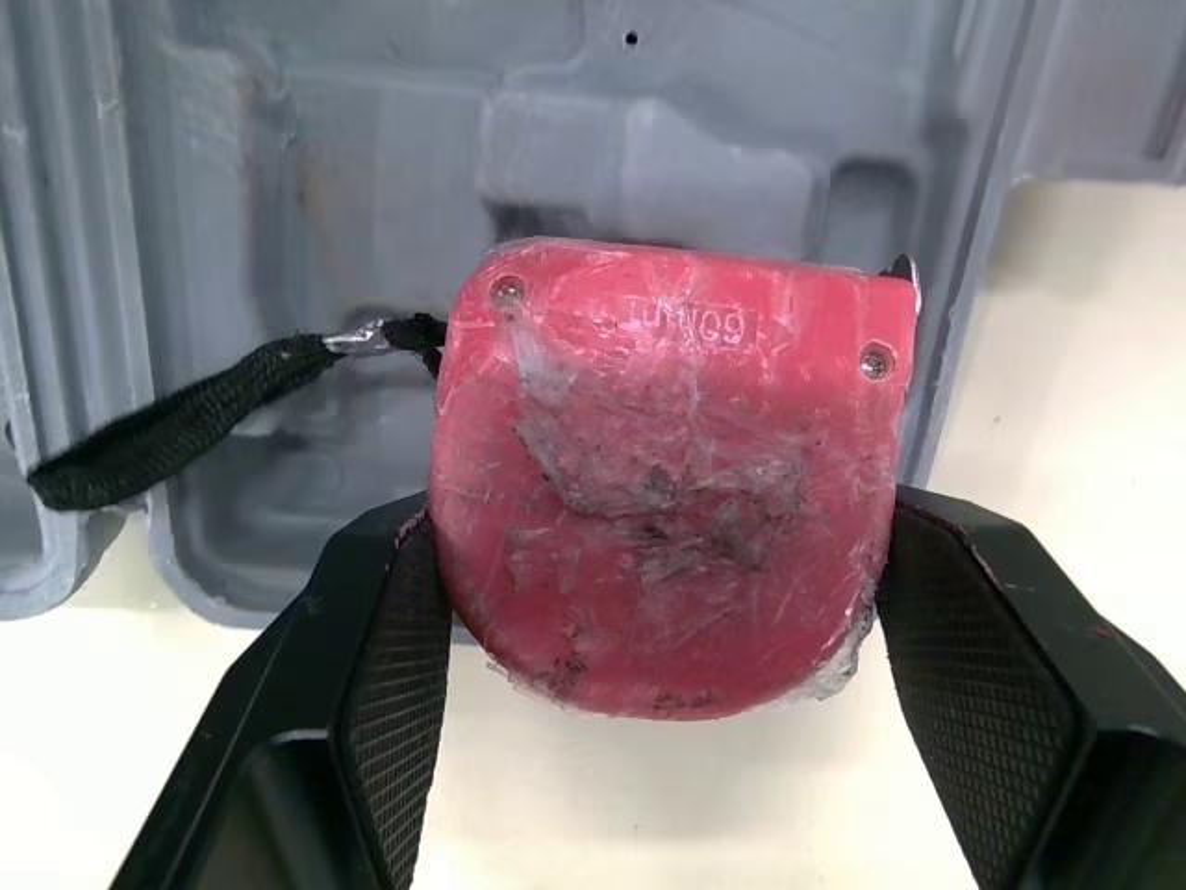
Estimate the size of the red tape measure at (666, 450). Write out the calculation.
Physical size ≈ 5.5 cm
Opposite edges: (634, 715), (690, 253)
Size in the image = √((690 − 634)² + (715 − 253)²) = 465 px
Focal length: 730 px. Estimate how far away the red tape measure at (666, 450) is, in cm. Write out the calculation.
Depth = focal length × physical size ÷ size in the image = 730 × 5.5 ÷ 465 = 8.6 cm
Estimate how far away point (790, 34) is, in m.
0.100
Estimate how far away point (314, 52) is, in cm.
9.8
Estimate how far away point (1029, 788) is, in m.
0.063
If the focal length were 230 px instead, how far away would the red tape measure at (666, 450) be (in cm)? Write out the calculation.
Depth = focal length × physical size ÷ size in the image = 230 × 5.5 ÷ 465 = 2.7 cm
